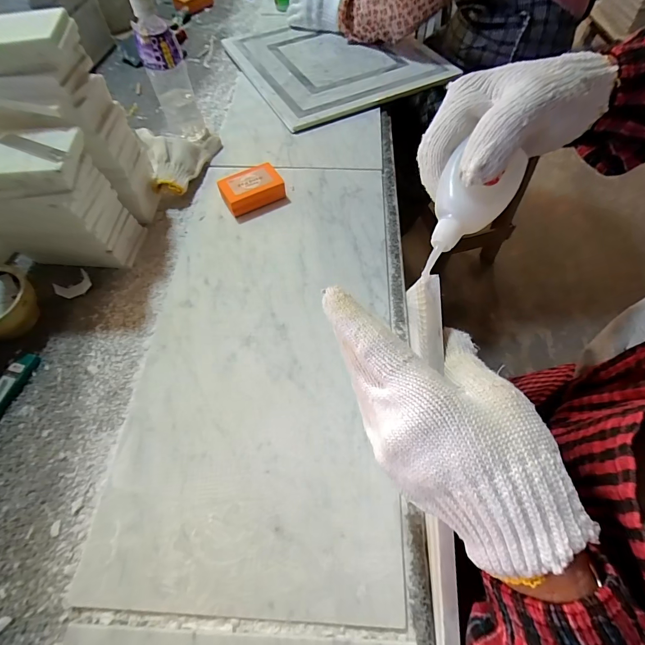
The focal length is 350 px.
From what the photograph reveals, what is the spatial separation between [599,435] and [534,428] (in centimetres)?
4.5

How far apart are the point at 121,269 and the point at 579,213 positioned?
172.1 centimetres

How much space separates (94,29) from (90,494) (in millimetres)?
1082

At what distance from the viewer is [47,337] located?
45.8cm

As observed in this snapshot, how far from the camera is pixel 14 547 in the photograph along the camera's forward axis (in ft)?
1.113

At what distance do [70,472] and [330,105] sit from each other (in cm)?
71.5

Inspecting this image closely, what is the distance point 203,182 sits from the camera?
602mm

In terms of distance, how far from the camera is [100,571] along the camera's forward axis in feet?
1.051

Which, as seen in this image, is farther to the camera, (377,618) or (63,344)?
(63,344)

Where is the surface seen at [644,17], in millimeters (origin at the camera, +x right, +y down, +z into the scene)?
(1700, -1610, 1828)

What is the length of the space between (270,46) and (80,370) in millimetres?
825

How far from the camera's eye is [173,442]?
0.377 m

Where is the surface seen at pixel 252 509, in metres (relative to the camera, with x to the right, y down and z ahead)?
(-0.070, 0.186, 0.345)

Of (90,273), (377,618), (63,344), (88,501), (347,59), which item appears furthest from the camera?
(347,59)

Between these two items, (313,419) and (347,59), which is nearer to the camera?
(313,419)

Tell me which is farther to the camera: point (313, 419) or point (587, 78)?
point (313, 419)

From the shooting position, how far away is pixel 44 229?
44.3 centimetres

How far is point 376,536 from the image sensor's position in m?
0.332

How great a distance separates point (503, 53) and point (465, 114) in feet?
2.583

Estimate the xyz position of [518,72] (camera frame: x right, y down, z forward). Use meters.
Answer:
(0.118, -0.150, 0.207)

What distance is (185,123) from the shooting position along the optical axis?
0.670 metres

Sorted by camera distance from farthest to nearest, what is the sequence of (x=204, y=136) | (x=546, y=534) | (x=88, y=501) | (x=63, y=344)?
(x=204, y=136) > (x=63, y=344) > (x=88, y=501) > (x=546, y=534)

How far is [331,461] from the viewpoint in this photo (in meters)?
0.364
